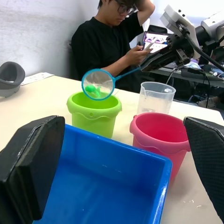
Judging from the image, how far is point (89,158) from the person at (111,42)? -> 87.8 centimetres
Judging from the image, how far is point (108,9) from point (56,28)? -> 29.5 centimetres
Judging from the image, how far is point (200,109) from point (151,111)? -> 29.8 centimetres
Judging from the image, how far is point (22,96) from point (96,75)? -> 34.5 centimetres
